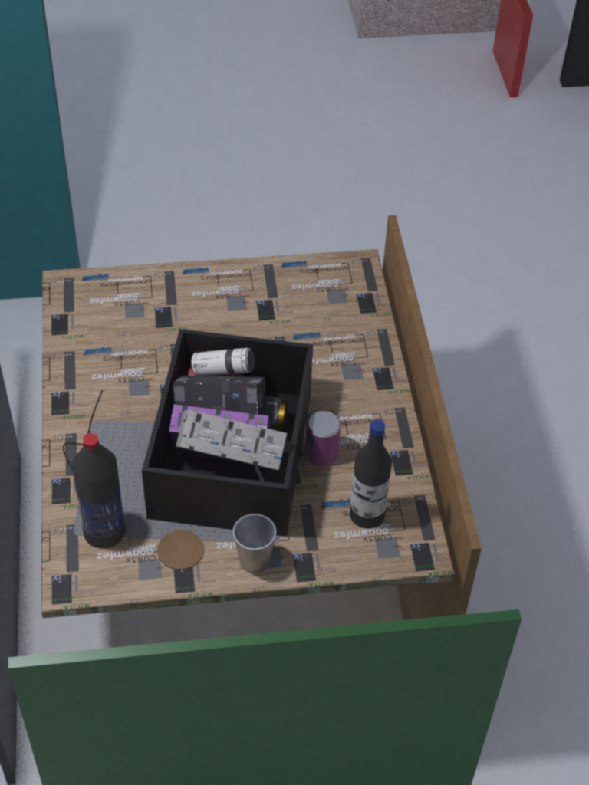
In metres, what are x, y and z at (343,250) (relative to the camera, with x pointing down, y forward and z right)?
(-0.483, 4.426, 0.165)

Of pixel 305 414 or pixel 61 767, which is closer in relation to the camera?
pixel 61 767

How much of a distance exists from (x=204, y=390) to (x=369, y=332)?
523 millimetres

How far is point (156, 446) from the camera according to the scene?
2.711m

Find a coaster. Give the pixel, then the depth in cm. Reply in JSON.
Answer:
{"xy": [180, 550], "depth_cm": 271.1}

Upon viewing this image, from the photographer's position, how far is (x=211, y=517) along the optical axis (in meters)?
2.726

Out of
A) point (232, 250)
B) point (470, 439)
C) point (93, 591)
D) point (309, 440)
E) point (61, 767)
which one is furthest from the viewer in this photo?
point (232, 250)

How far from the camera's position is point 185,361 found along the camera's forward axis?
2959 millimetres

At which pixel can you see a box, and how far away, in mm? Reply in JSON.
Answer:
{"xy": [231, 439], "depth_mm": 2626}

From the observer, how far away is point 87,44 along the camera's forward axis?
5162mm

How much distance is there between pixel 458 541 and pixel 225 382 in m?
0.597

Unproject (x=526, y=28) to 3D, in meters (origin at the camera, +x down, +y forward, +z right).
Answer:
(-1.332, 4.769, 0.849)

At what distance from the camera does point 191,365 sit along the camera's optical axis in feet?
9.408

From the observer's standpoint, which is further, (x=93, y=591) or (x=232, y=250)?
(x=232, y=250)

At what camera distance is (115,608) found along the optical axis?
8.656 ft

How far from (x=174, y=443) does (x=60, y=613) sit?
0.436 metres

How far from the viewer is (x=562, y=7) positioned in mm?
5419

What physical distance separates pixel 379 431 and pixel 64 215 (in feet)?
5.889

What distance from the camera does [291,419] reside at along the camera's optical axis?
9.674 feet
